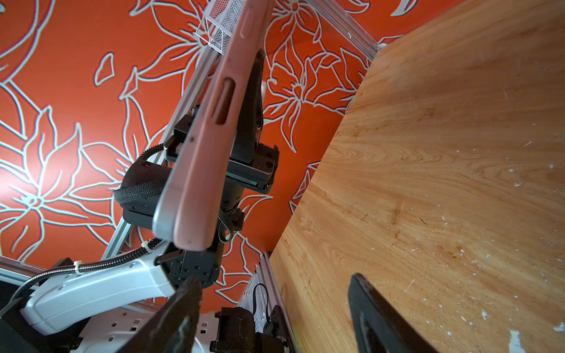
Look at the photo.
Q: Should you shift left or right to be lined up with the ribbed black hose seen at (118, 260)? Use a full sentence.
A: The ribbed black hose seen at (118, 260) lies to the gripper's left.
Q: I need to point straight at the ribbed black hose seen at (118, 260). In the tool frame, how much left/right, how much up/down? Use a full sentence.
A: To center the ribbed black hose seen at (118, 260) on the tool axis, the gripper moves 7.9 in to the left and 4.9 in down.
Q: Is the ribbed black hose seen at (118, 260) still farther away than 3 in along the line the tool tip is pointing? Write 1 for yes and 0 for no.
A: 1
